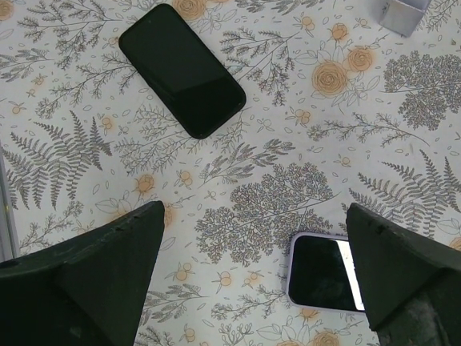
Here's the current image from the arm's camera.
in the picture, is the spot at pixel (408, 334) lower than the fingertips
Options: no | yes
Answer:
yes
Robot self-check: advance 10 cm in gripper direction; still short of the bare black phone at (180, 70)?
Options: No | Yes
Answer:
Yes
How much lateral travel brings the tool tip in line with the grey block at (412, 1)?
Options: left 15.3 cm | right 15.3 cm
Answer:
right 15.3 cm
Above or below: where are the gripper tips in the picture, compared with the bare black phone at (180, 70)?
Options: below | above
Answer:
below
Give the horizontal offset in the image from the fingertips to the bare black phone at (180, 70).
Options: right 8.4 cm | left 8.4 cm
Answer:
left 8.4 cm
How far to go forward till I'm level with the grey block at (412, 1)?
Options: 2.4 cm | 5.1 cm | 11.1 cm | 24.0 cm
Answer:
24.0 cm
